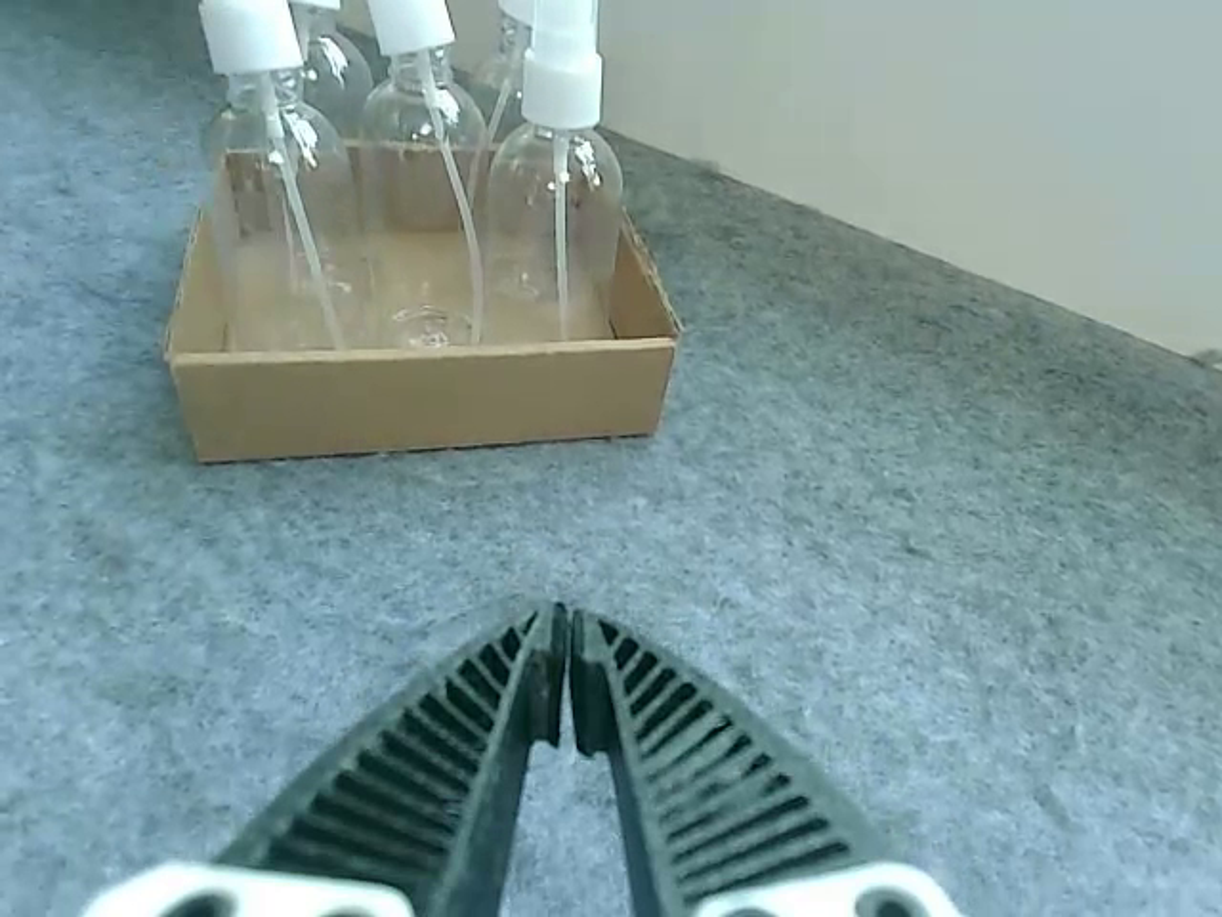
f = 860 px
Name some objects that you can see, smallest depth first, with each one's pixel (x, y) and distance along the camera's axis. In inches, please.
1. clear plastic spray bottle: [554, 188], 10.0 in
2. brown cardboard box: [235, 405], 10.2 in
3. clear plastic spray bottle: [283, 214], 10.4 in
4. clear plastic spray bottle: [337, 75], 11.7 in

